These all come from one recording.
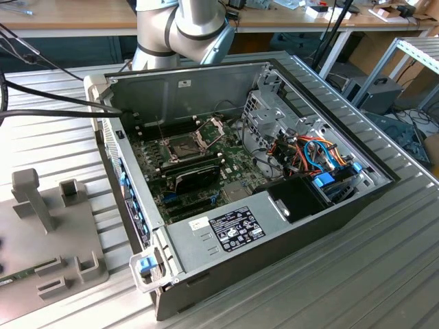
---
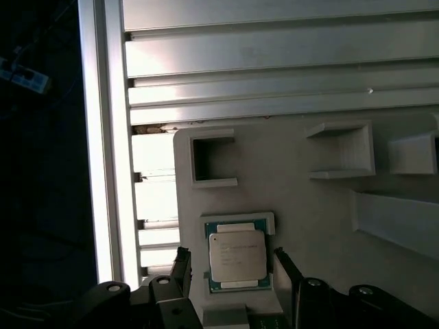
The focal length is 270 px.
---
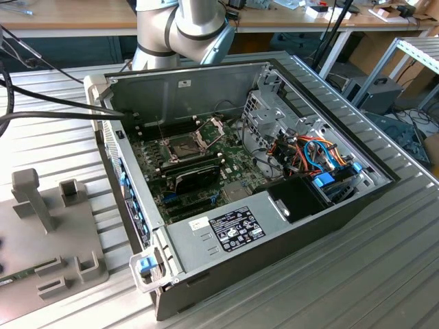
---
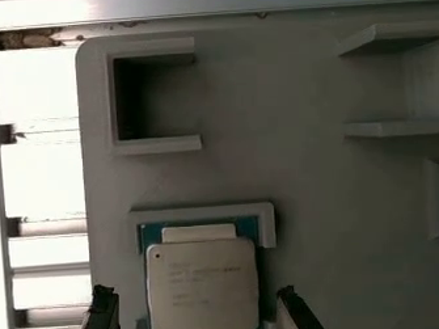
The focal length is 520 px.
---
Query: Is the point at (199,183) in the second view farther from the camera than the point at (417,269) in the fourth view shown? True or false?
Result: False.
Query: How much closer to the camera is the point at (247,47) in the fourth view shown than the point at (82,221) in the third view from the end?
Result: 84 cm.
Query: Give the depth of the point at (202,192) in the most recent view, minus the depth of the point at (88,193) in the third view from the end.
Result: -83 cm.
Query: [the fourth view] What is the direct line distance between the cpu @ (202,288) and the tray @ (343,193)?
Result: Approx. 7 cm.
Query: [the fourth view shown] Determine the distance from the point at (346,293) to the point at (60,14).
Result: Approx. 17 cm.
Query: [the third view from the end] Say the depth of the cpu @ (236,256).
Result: Approx. 21 cm.
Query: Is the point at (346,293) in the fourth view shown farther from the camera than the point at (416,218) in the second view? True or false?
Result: True.
